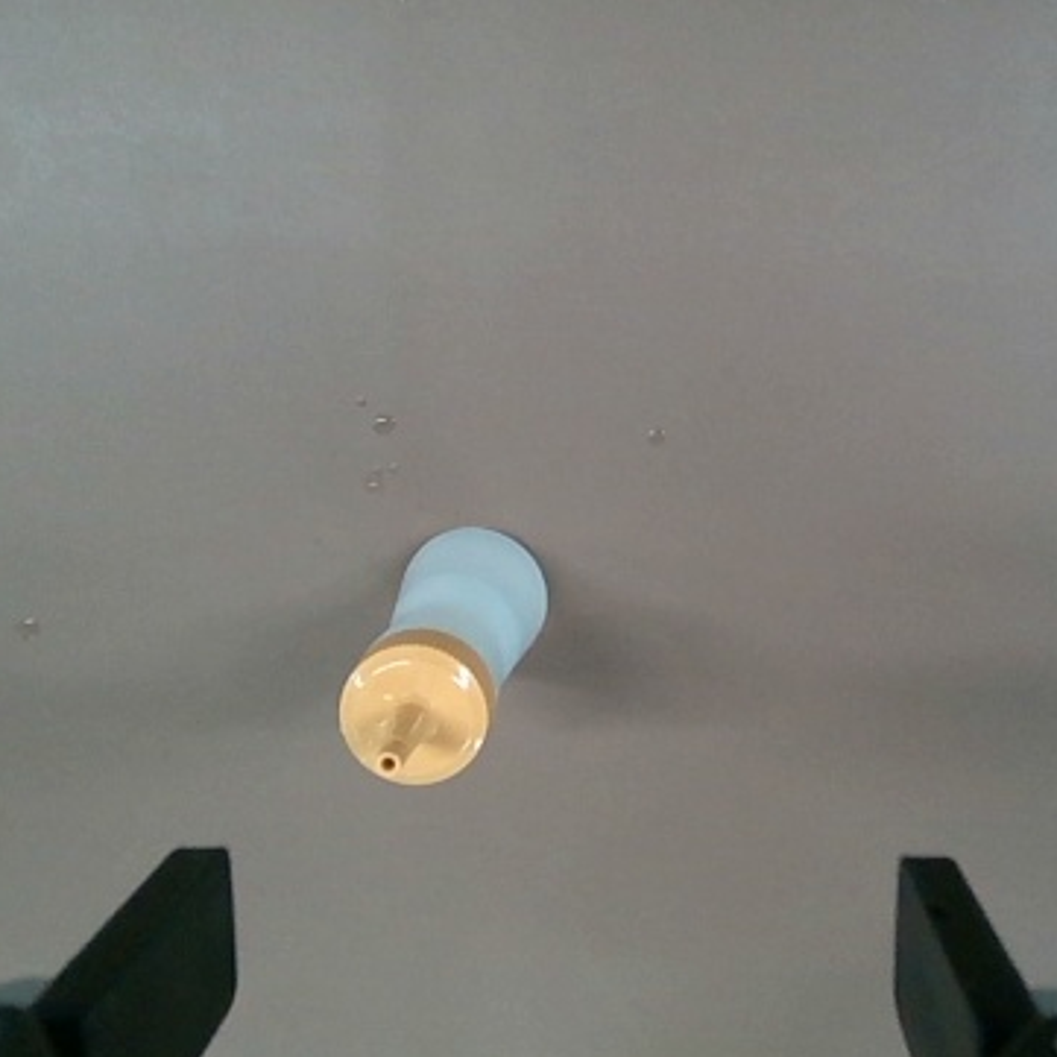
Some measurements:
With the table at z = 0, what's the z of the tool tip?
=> 389 mm
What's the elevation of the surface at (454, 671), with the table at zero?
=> 160 mm
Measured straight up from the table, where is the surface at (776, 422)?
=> 0 mm
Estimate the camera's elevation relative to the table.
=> 541 mm
